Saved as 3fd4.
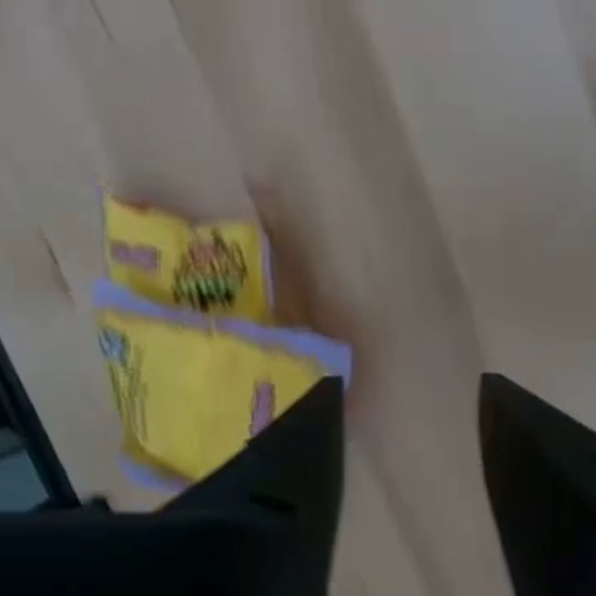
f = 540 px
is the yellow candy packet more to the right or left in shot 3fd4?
Left
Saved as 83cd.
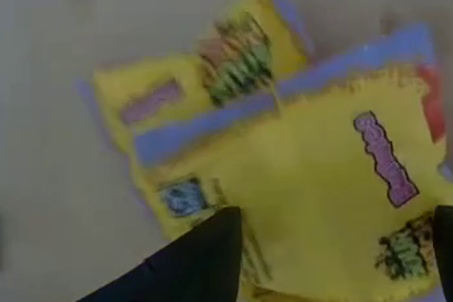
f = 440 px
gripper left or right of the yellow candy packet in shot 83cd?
Right
